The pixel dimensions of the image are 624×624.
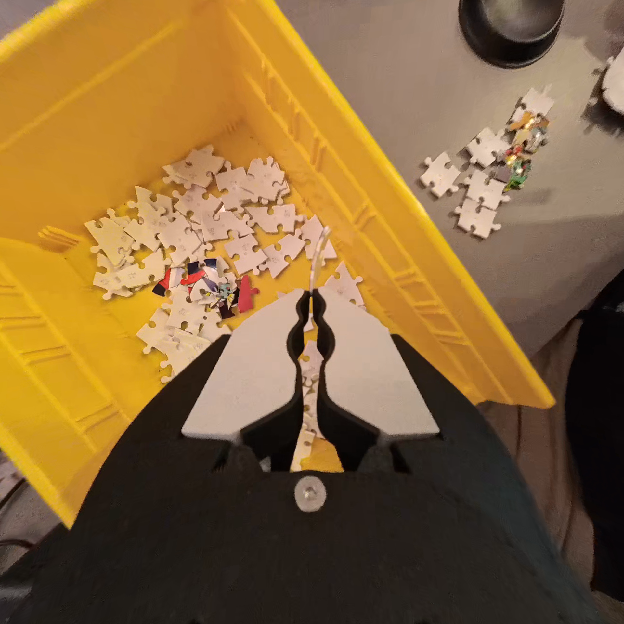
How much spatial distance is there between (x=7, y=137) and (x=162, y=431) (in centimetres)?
18.2

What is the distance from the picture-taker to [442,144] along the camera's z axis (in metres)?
0.23

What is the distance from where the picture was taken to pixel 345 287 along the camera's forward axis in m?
0.22

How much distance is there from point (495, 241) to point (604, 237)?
0.334 feet

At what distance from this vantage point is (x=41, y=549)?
19.6 centimetres

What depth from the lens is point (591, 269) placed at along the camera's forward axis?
23.6cm

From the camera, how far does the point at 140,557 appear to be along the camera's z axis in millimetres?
41

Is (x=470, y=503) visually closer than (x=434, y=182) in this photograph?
Yes

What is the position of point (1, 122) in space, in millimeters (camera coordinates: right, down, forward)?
(-152, -93, 128)

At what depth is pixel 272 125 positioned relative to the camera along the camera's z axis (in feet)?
0.59

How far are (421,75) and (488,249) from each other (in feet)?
0.53

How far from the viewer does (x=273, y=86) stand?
0.491 ft

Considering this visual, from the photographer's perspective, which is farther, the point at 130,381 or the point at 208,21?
the point at 130,381

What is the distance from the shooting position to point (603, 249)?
0.24 m

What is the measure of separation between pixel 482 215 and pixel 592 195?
10.6cm

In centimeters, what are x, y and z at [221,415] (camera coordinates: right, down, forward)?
(-2.3, 2.7, 6.7)

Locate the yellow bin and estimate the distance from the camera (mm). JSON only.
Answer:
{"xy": [388, 216], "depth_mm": 141}

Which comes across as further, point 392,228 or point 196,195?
point 196,195
